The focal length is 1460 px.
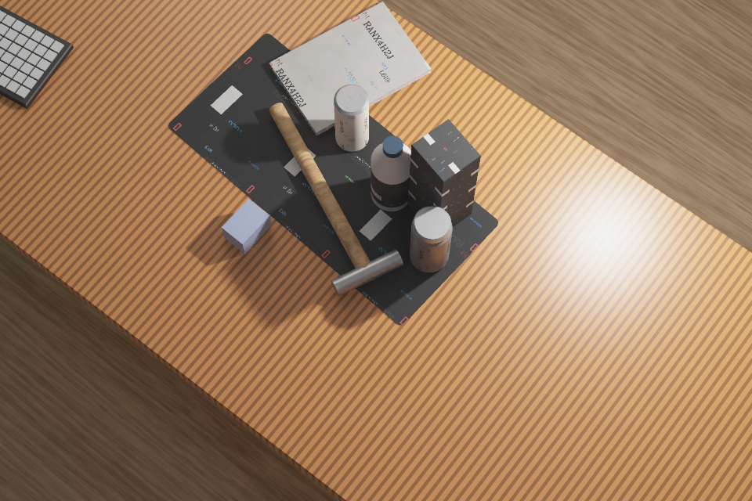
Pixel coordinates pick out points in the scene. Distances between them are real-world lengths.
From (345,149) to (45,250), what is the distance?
1.608 feet

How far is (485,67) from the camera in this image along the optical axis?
121.43 inches

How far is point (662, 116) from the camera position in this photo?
3.044 m

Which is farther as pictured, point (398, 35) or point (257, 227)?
point (398, 35)

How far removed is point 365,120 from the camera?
7.283 feet

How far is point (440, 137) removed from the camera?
2.076m

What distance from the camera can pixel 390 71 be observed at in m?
2.341

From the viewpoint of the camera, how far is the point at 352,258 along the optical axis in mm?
2215

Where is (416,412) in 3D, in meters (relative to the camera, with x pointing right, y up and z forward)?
(0.059, -0.239, 2.148)

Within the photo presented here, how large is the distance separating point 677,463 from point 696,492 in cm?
5.0

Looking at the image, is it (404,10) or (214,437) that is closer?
(214,437)

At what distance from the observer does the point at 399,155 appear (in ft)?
6.969

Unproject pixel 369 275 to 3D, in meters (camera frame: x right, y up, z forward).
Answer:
(-0.010, -0.037, 2.200)

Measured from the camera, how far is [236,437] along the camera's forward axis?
2788 millimetres

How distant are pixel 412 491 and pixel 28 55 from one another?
0.933 metres

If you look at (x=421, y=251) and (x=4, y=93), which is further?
(x=4, y=93)

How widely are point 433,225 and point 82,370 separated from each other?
1.012m
